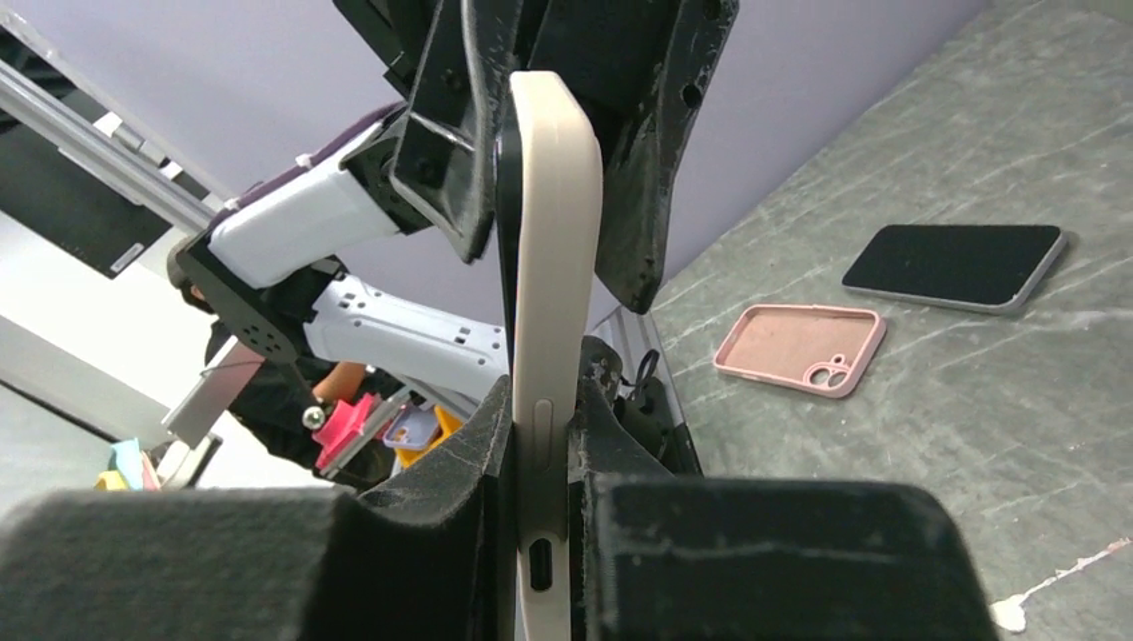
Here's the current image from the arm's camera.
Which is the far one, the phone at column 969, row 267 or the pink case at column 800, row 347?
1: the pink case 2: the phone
1
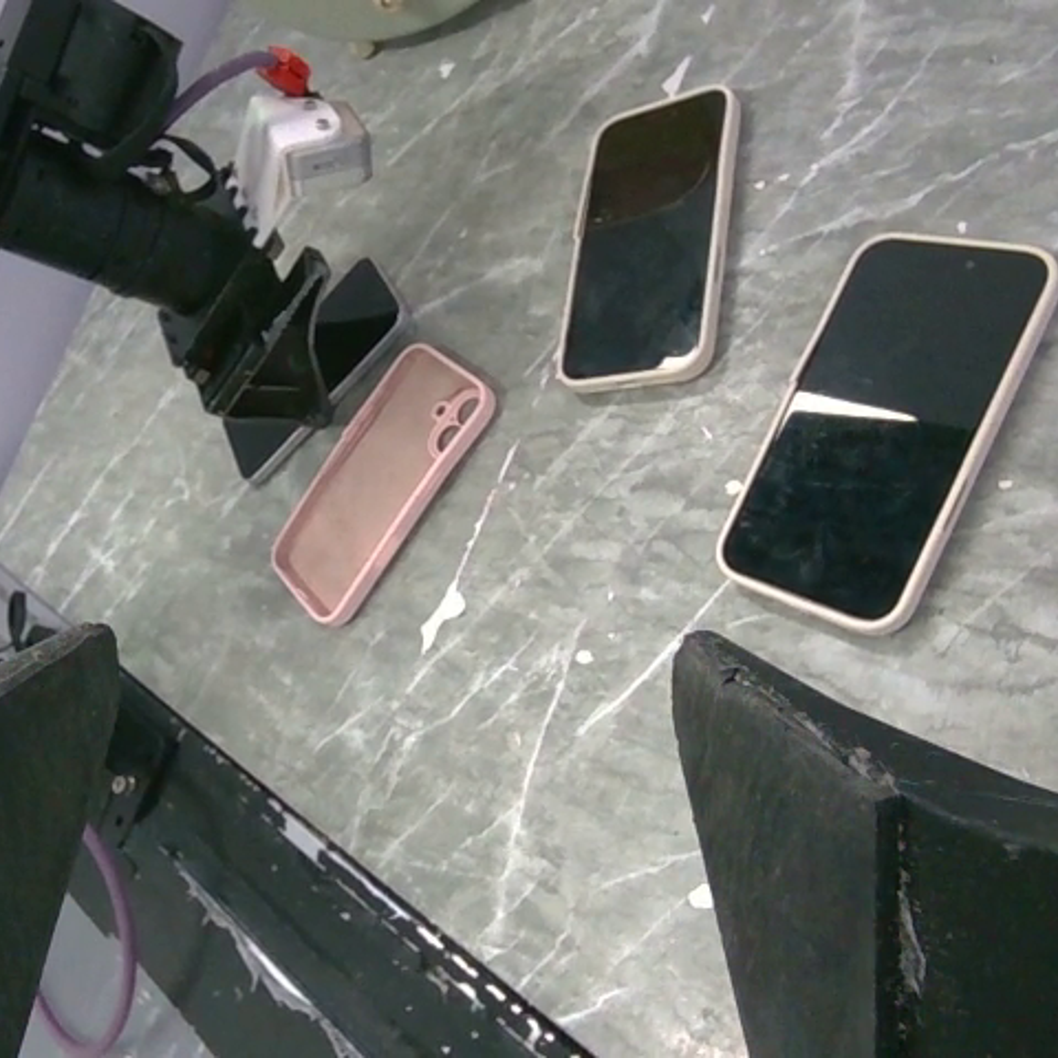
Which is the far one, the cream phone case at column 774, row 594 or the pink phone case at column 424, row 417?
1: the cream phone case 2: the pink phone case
2
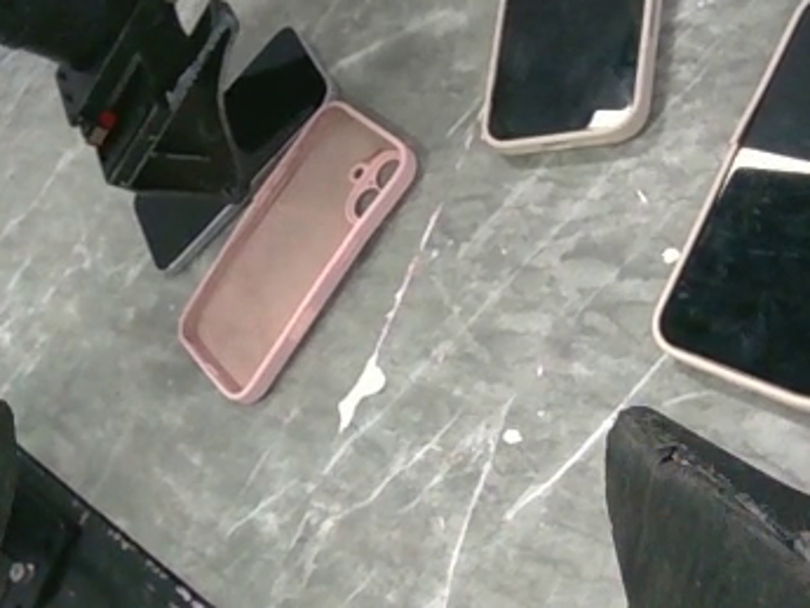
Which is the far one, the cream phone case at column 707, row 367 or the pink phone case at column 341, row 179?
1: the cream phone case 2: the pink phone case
2
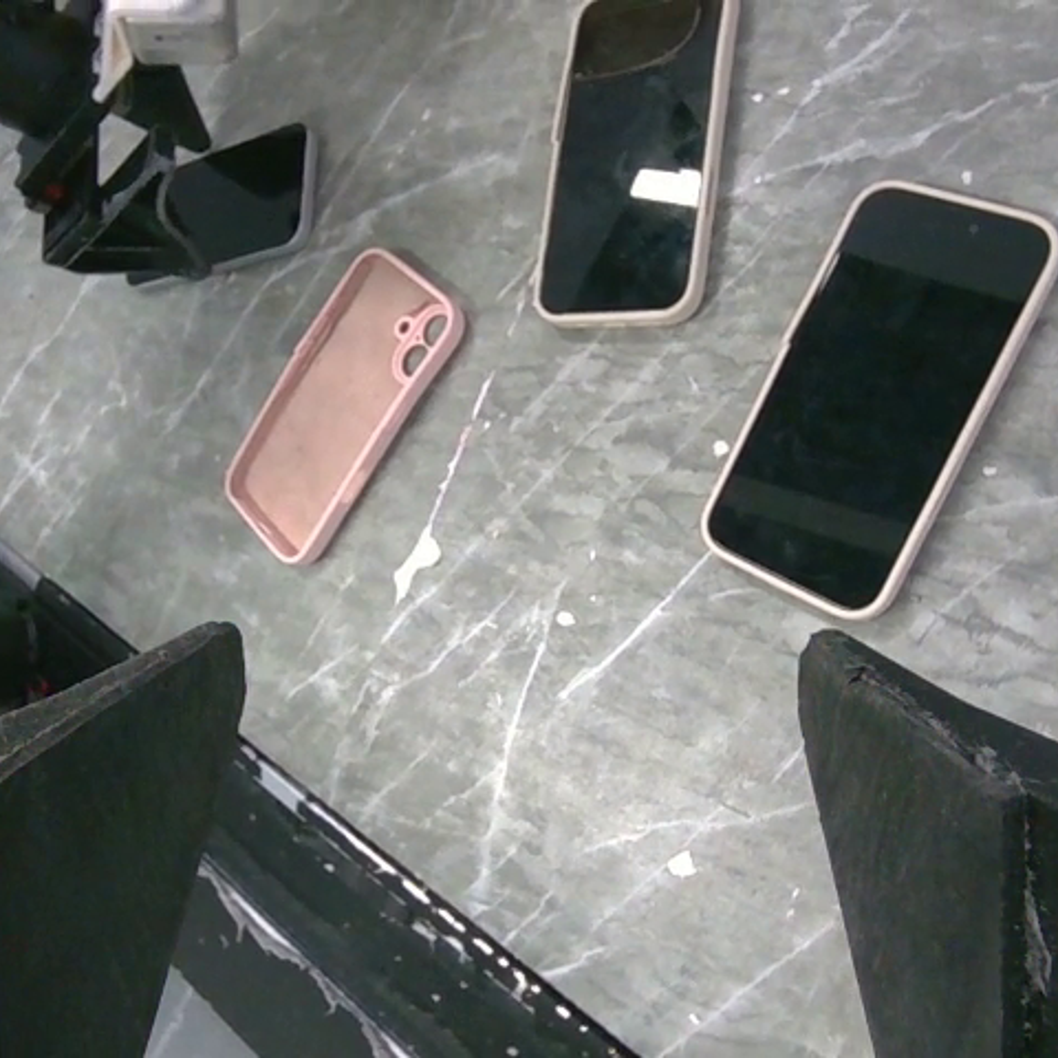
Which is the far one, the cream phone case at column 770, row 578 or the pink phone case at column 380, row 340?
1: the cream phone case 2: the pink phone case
2
